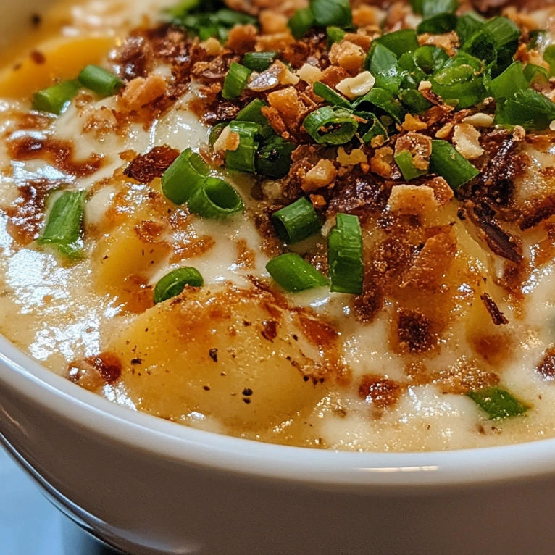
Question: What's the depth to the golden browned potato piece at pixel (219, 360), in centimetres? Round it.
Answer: Roughly 20 centimetres

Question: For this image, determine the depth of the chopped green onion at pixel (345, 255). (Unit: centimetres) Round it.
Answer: Roughly 21 centimetres

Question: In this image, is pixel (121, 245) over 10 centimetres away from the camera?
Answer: Yes

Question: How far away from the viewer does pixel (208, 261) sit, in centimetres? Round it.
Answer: Roughly 22 centimetres

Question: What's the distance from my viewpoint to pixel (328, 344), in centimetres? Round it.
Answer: Roughly 21 centimetres

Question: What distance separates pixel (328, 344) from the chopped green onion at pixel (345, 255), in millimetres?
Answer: Roughly 15 millimetres

